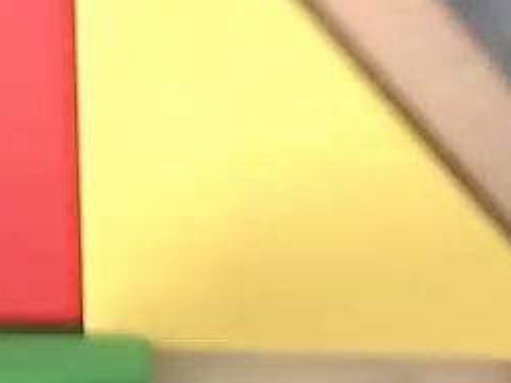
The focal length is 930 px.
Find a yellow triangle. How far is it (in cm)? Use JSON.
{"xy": [269, 210], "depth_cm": 11.7}
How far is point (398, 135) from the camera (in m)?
0.113
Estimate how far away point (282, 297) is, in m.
0.122
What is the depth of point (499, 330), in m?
0.123
